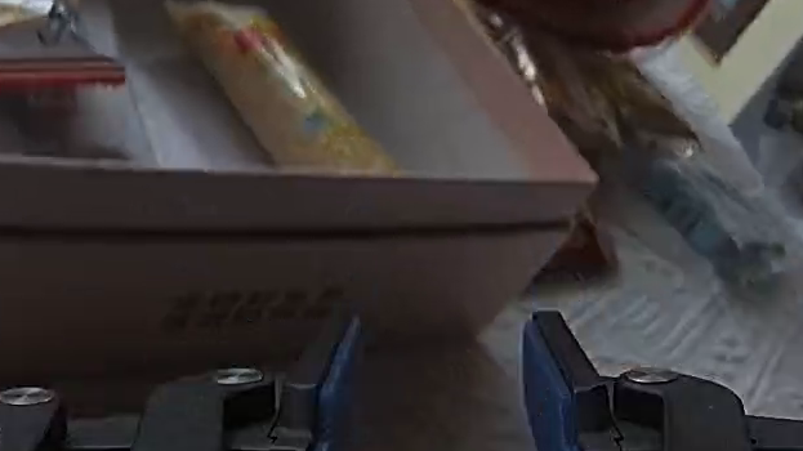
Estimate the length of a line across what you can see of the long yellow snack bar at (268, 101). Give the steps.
Real size ≈ 2.8 cm
Edge pixels: (244, 123), (309, 68)
Size in the image = √((309 − 244)² + (123 − 68)²) = 85 px
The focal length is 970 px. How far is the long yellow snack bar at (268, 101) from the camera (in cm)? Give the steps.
Distance = focal length × real size / size in the image = 970 × 2.8 / 85 = 32.0 cm
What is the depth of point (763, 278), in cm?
44.8
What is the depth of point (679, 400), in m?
0.10
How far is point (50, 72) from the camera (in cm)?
24.2
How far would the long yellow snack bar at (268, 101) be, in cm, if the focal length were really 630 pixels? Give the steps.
Distance = focal length × real size / size in the image = 630 × 2.8 / 85 = 20.8 cm
